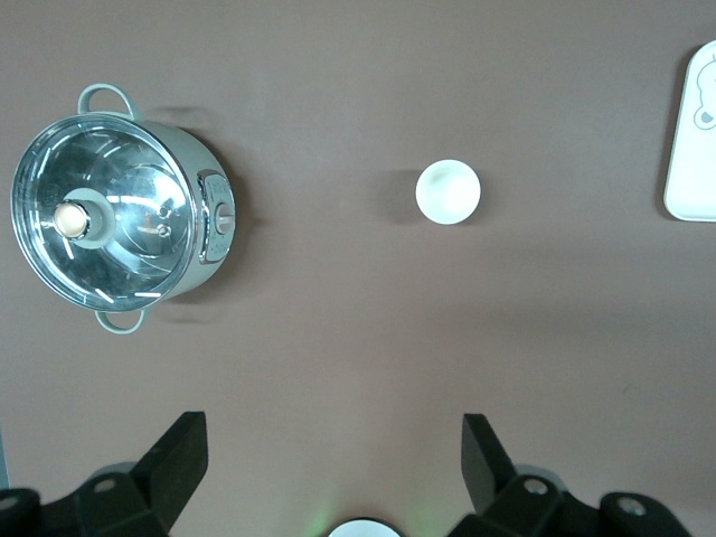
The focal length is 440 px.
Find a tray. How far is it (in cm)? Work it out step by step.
Location: (696, 134)
Edge pixels: (689, 60), (689, 220)
Span in the image = 220 - 60 = 160 px
Physical span ≈ 20.0 cm
Depth = focal length × physical span / span in the image = 440 × 20.0 / 160 = 55.0 cm
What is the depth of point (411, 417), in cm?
67.8
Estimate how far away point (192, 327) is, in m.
0.689
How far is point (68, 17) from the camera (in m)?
0.615
